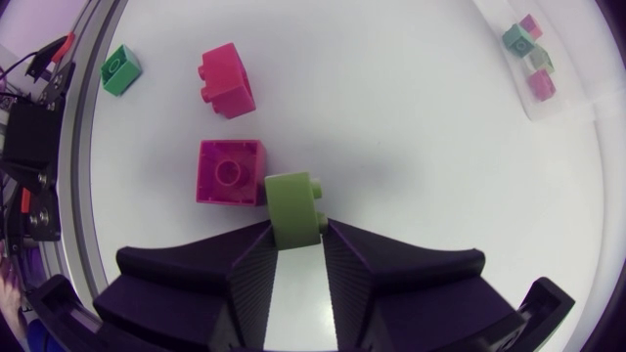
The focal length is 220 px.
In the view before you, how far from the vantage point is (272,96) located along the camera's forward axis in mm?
133

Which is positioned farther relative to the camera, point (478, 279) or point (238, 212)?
point (238, 212)

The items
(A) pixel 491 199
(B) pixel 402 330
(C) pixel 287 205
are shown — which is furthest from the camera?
(A) pixel 491 199

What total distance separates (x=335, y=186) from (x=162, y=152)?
11.5cm

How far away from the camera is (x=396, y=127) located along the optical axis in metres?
0.13

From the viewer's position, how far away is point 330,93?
133 millimetres

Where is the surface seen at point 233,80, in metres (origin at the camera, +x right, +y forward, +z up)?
(-0.035, 0.102, 0.042)

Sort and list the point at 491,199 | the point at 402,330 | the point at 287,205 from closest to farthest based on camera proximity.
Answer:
the point at 402,330
the point at 287,205
the point at 491,199

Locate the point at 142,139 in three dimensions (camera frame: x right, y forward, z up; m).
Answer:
(-0.117, 0.130, 0.018)

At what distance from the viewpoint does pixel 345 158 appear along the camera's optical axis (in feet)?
0.41

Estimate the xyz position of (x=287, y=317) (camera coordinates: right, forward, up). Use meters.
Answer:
(-0.010, 0.111, -0.092)

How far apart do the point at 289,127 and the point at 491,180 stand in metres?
0.15

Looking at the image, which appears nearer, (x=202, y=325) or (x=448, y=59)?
(x=202, y=325)

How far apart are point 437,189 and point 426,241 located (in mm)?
33

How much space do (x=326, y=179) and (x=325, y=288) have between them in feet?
0.21

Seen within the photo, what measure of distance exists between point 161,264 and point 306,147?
10.1cm

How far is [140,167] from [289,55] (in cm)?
13.1

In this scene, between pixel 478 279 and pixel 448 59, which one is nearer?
pixel 478 279

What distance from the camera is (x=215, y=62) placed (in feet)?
0.34

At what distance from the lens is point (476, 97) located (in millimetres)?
133

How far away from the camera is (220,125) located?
0.13 metres

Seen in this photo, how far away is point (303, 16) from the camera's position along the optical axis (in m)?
0.14

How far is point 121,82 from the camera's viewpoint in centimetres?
12.6
